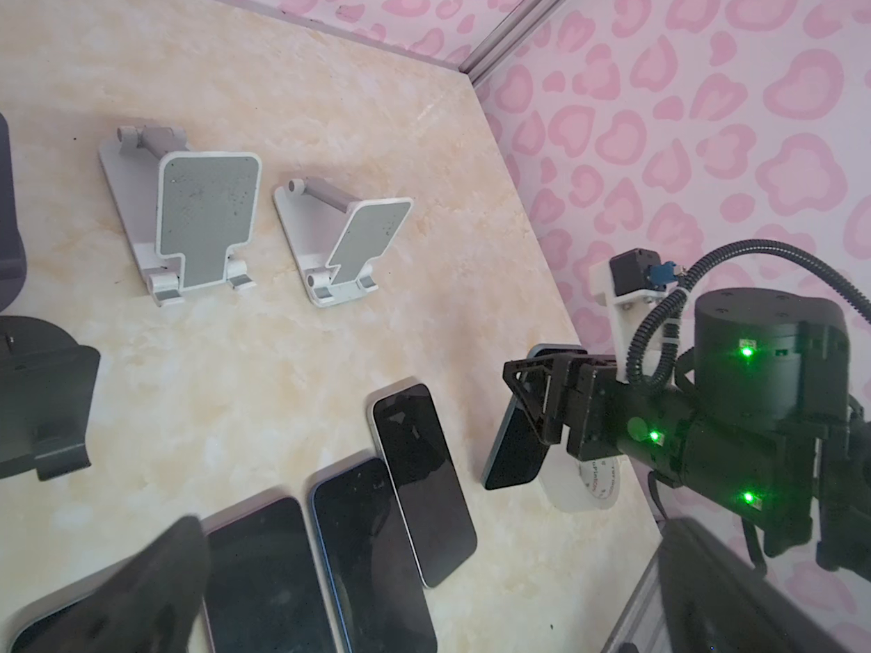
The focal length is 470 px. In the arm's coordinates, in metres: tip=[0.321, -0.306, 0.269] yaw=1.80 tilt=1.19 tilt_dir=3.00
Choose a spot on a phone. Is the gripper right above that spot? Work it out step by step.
Phone: pixel (387, 626)
Where the gripper would land: (123, 579)
Error right in the picture: about 0.178 m
Error up in the picture: about -0.025 m
Picture right, in the arm's axes = (cos(yaw), sin(yaw)) = (cos(1.80), sin(1.80)) = (-0.227, 0.974)
Picture up, in the arm's axes = (-sin(yaw), cos(yaw)) = (-0.974, -0.227)
Move = error right * picture right + error up * picture up = 0.178 * (-0.227, 0.974) + (-0.025) * (-0.974, -0.227) = (-0.016, 0.179) m
Target = tip + move = (0.321, -0.306) + (-0.016, 0.179) = (0.305, -0.127) m
Distance to move = sqrt((-0.016)^2 + 0.179^2) = 0.180 m
Lined up (within 0.02 m)? 0.180 >= 0.02, so no
